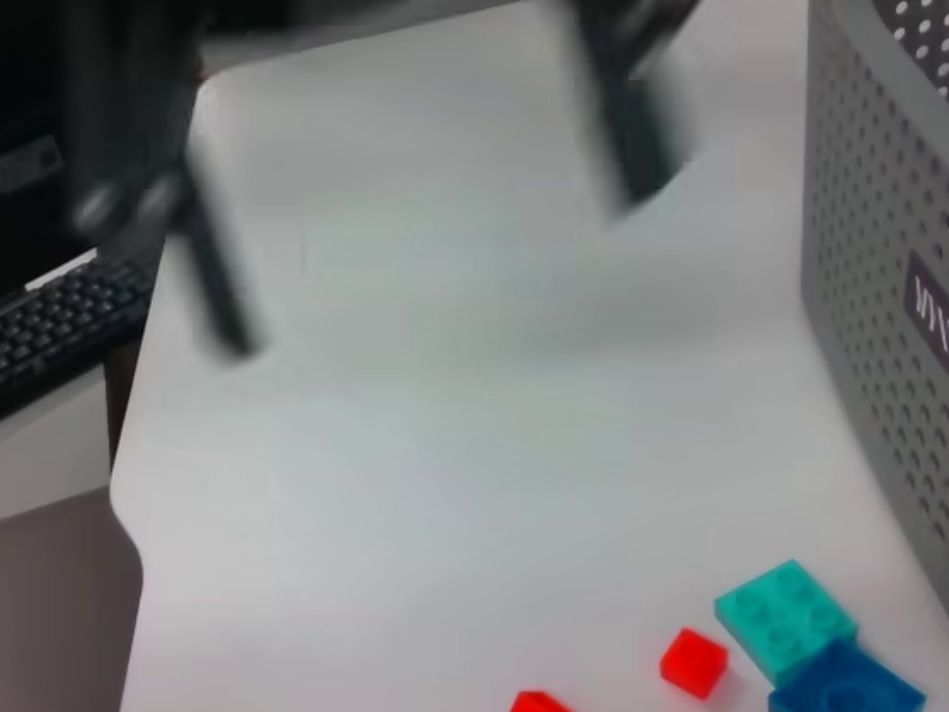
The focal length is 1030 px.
* **the teal block width (real) (centimetres):** 3
* **the keyboard observed depth (centimetres):** 87
